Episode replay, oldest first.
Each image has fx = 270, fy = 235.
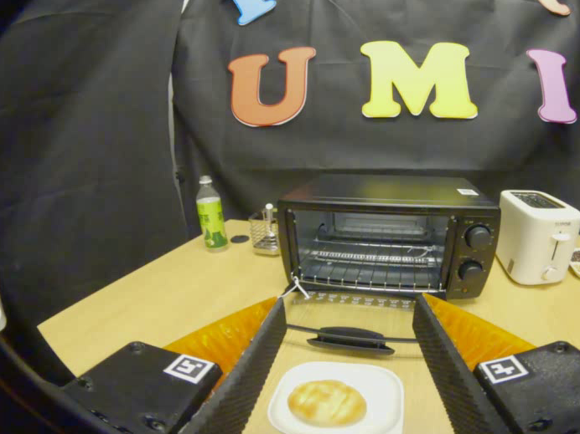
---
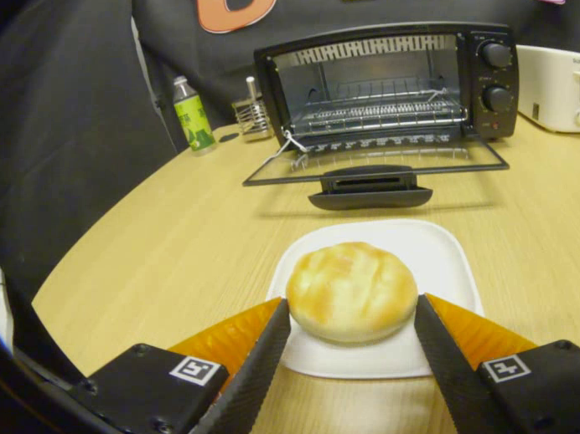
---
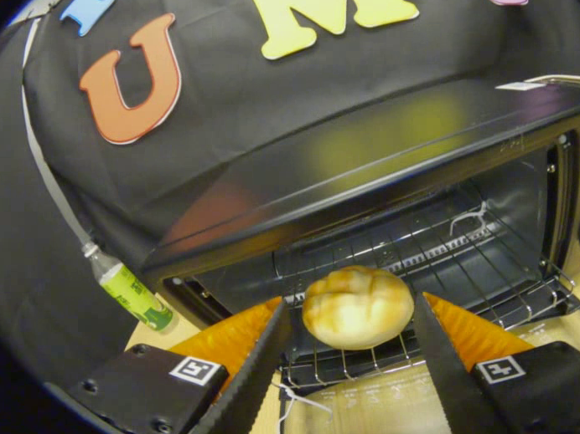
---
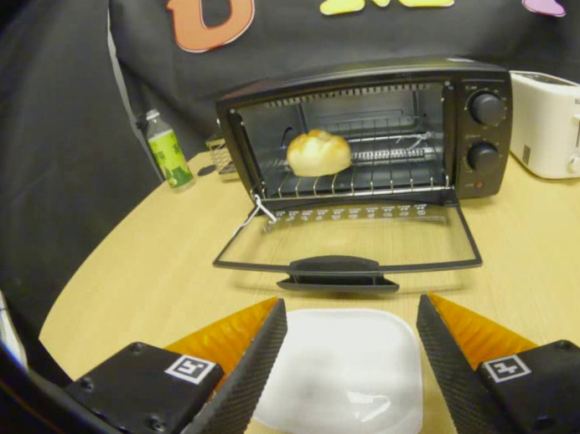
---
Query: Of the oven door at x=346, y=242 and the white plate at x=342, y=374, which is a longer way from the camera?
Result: Between the oven door at x=346, y=242 and the white plate at x=342, y=374, the more distant from the lens is the oven door.
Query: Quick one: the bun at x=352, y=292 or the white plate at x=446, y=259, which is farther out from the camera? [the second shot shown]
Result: Of the white plate at x=446, y=259 and the bun at x=352, y=292, the one sitting further away is the white plate.
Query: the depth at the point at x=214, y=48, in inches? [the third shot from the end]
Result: The camera sees the point at x=214, y=48 at a depth of 24.7 inches.
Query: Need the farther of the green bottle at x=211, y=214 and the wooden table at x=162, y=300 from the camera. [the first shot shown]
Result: For the green bottle at x=211, y=214 versus the wooden table at x=162, y=300, the deeper object is the green bottle.
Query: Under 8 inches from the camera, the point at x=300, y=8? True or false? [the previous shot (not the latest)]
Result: False
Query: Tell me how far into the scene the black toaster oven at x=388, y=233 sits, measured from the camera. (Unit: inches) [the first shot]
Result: The estimated depth of the black toaster oven at x=388, y=233 from the camera is 21.4 inches.
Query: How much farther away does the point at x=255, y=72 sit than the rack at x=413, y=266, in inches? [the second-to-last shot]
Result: The extra depth of the point at x=255, y=72 over the rack at x=413, y=266 is 7.6 inches.
